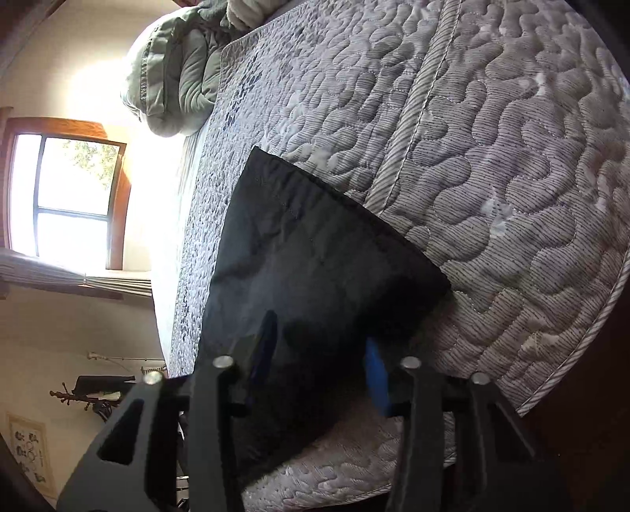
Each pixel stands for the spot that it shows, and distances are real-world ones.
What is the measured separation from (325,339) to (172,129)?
3.228ft

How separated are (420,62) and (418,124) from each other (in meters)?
0.06

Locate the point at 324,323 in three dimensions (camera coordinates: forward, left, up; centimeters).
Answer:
(12.3, -0.4, -3.4)

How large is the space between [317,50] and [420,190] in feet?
0.74

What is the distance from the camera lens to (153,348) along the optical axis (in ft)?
7.66

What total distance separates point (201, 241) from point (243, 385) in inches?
19.62

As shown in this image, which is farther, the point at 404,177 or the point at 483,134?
the point at 404,177

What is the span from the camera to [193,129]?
804mm

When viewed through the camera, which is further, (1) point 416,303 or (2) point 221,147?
(2) point 221,147

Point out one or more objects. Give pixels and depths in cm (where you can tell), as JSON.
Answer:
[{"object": "pants", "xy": [315, 268], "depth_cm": 13.5}, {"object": "window", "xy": [67, 197]}]

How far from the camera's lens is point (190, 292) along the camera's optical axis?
22.05 inches

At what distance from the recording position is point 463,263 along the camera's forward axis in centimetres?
10.9

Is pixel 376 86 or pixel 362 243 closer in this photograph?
pixel 362 243

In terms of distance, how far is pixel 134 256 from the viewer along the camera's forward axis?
181.5 cm

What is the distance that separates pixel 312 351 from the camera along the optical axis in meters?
0.13

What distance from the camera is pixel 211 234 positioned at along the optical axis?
0.41 m

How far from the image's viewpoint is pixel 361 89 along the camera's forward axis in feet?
0.52

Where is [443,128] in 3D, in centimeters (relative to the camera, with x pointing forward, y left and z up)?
(11.5, -7.6, 7.7)
